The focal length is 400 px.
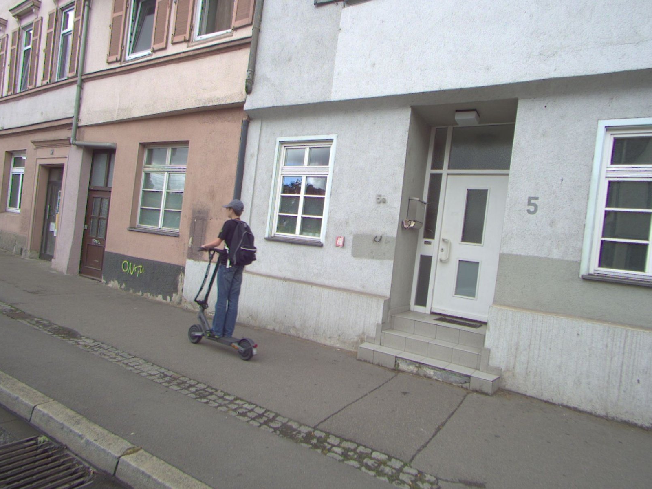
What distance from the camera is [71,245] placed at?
981cm

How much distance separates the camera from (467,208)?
6.07m

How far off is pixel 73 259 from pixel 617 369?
1086 centimetres

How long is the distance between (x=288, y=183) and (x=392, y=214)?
7.31ft

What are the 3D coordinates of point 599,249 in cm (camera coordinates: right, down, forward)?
(304, 6, 445)

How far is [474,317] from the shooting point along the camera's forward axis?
19.2 ft

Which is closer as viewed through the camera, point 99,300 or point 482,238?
point 482,238

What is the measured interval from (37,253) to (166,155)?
579 cm

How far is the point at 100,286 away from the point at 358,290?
20.5ft

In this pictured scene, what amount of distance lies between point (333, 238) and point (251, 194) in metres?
1.87

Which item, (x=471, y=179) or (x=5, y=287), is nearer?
(x=471, y=179)

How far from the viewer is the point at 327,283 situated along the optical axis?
6.19 m

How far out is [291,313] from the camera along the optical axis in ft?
20.6

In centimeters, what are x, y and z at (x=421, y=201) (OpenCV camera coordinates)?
(140, -61, 590)

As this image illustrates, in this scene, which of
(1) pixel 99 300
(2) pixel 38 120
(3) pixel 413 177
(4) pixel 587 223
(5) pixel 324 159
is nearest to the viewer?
(4) pixel 587 223

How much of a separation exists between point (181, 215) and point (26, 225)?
6.31 meters

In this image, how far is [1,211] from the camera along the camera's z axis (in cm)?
1262

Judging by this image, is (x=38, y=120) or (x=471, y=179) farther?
(x=38, y=120)

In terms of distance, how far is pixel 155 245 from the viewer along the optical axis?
825 cm

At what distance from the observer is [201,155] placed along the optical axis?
7.73 m

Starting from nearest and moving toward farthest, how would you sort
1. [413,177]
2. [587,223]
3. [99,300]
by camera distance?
[587,223] < [413,177] < [99,300]

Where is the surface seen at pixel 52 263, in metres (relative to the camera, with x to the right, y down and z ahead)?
(-6.93, 0.48, 10.20)

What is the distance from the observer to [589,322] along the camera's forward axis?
168 inches
